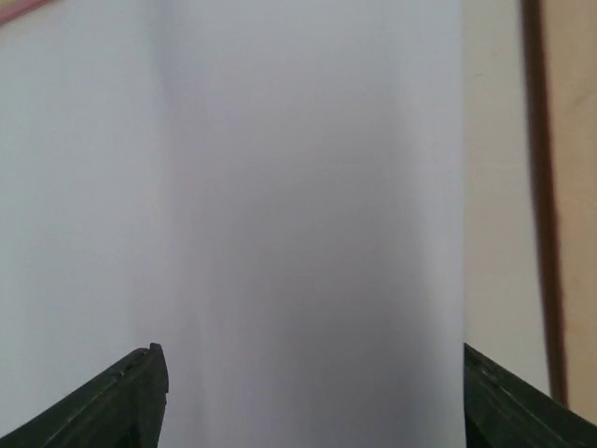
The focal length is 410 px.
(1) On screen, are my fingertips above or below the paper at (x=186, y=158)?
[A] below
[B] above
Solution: A
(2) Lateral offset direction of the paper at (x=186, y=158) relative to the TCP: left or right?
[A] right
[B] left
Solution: B
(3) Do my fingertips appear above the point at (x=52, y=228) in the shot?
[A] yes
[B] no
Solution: B
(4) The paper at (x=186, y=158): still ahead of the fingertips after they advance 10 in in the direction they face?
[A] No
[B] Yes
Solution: A
